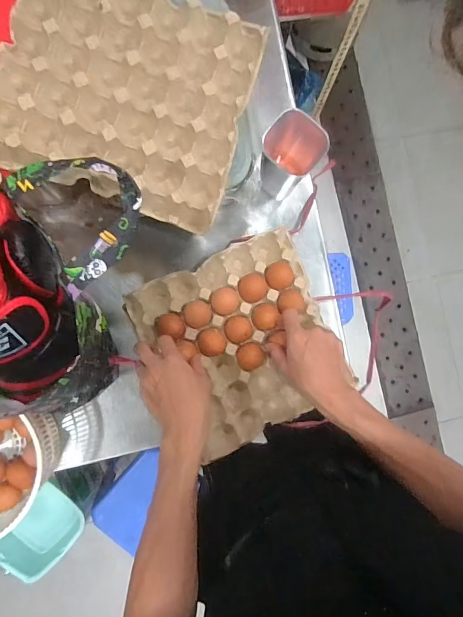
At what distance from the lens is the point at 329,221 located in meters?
1.556

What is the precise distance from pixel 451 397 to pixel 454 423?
0.109 metres

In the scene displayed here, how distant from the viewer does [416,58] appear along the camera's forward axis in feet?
5.482

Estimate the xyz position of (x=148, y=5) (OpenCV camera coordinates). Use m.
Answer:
(-0.106, -0.395, 0.551)

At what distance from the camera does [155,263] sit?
74.5 centimetres

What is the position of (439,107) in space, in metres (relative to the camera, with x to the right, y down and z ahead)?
(0.870, -0.822, 1.625)

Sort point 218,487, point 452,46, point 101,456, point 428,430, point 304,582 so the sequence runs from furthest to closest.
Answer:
1. point 452,46
2. point 428,430
3. point 101,456
4. point 218,487
5. point 304,582

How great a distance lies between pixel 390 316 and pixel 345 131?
0.766 m

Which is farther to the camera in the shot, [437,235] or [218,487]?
[437,235]

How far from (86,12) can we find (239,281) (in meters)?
0.394

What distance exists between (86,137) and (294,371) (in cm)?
39.7

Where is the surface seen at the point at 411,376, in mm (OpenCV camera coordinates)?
(730, 280, 1483)

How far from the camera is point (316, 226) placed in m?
0.715

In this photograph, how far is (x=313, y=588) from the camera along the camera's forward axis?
40.9 centimetres

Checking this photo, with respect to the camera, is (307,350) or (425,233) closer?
(307,350)

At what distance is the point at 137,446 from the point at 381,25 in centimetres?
191.8

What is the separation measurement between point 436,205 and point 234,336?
130.8cm

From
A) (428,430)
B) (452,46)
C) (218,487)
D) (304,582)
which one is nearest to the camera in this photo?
(304,582)

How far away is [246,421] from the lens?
0.621 m

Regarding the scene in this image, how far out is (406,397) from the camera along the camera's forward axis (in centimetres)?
146.8

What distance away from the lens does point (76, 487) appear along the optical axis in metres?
1.133

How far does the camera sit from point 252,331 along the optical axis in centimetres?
60.3

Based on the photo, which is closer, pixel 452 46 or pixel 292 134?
pixel 292 134
